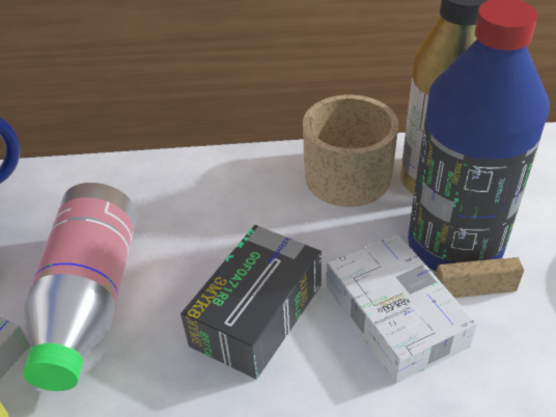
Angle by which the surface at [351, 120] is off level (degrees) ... 89
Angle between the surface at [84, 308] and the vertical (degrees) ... 41
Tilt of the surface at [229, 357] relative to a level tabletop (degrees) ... 90
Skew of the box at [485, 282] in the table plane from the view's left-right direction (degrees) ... 5
